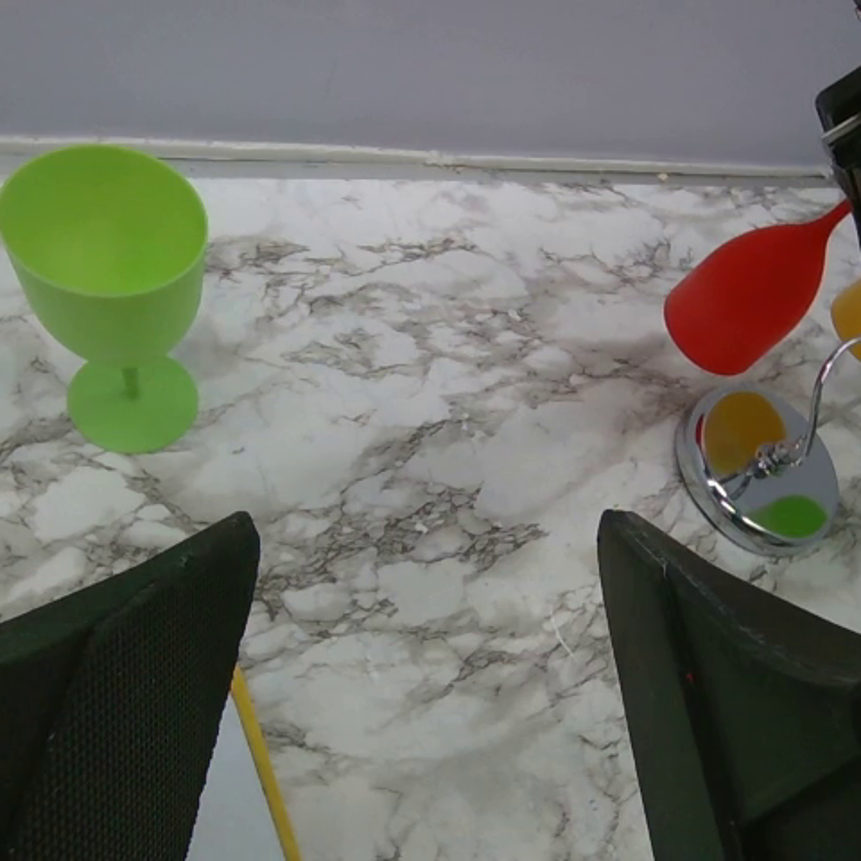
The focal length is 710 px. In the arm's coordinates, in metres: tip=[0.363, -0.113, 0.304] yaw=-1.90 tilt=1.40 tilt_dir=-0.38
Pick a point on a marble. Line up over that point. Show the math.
Marble: at (442, 375)
Going straight down, the gripper lands at: (283, 720)
Gap right in the picture ≈ 0.086 m
Gap up in the picture ≈ 0.243 m
Picture right, in the arm's axes = (cos(yaw), sin(yaw)) = (cos(-1.90), sin(-1.90)) = (-0.323, -0.946)
Picture up, in the arm's axes = (-sin(yaw), cos(yaw)) = (0.946, -0.323)
Move = gap right * picture right + gap up * picture up = 0.086 * (-0.323, -0.946) + 0.243 * (0.946, -0.323) = (0.202, -0.160) m
New position = tip + move = (0.363, -0.113) + (0.202, -0.160) = (0.565, -0.273) m
Length of the move = sqrt(0.202^2 + (-0.160)^2) = 0.258 m
Lined up before moving (within 0.02 m)? 0.258 >= 0.02, so no
